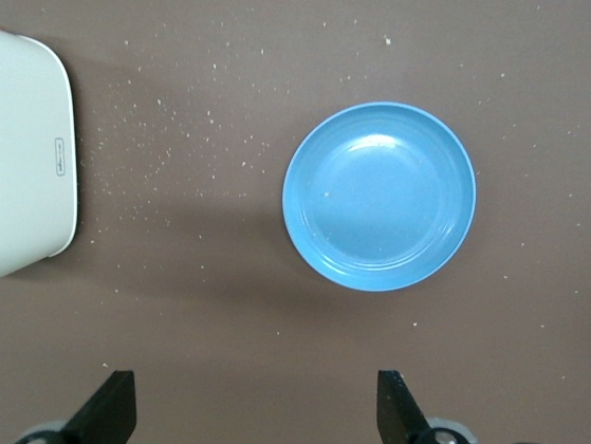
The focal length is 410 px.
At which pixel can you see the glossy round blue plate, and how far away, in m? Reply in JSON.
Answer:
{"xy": [377, 195], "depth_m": 0.441}

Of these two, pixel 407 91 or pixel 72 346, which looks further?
pixel 72 346

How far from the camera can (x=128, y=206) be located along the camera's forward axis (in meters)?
0.46

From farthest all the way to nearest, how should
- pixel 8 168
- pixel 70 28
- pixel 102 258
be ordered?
1. pixel 102 258
2. pixel 70 28
3. pixel 8 168

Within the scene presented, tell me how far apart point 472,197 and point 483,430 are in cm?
30.0

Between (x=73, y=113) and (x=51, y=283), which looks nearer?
(x=73, y=113)

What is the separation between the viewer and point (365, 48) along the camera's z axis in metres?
0.42

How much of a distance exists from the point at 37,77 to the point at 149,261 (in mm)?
216

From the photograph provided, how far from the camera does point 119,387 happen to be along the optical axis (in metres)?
0.13

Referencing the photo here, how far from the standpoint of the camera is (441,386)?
1.628ft

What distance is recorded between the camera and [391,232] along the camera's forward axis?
0.45 meters

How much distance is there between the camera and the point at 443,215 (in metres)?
0.44

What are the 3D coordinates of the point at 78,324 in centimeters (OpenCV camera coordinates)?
(-26.3, 12.4, 48.5)

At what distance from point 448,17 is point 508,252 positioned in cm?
25.7

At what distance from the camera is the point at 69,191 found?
0.42 metres

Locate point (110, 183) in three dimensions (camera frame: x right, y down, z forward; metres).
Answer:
(-0.207, -0.043, 0.450)

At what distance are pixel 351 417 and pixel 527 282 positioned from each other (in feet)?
0.86

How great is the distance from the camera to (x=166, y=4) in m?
0.41
